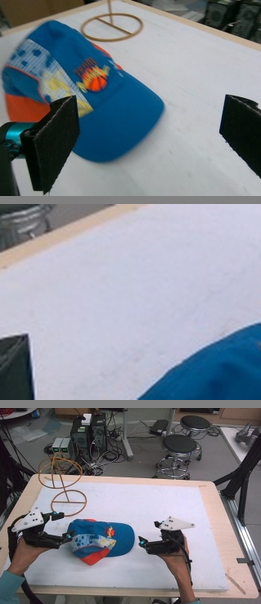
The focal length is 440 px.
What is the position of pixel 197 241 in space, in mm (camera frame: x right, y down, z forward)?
(77, -69, 506)

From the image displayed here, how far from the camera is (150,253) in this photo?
486 millimetres

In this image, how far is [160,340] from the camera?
0.36 m

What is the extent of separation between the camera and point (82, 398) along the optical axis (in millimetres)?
305

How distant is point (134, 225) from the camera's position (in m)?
0.56

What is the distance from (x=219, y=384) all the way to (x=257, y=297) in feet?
0.79

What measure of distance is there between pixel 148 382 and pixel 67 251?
23.2 cm

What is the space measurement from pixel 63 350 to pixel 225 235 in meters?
0.26

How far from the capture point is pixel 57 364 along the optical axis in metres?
0.34

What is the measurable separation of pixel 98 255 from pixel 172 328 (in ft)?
0.52

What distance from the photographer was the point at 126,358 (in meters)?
0.34

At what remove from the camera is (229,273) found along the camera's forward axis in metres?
0.44

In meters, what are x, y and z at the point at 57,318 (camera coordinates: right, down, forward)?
(-0.063, 0.015, 0.391)

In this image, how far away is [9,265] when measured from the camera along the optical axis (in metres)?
0.52

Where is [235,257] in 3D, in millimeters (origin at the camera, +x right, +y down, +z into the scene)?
(113, -47, 467)

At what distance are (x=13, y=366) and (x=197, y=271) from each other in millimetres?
374

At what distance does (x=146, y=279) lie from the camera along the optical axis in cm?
43.9

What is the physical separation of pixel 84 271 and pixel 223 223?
19.6 centimetres
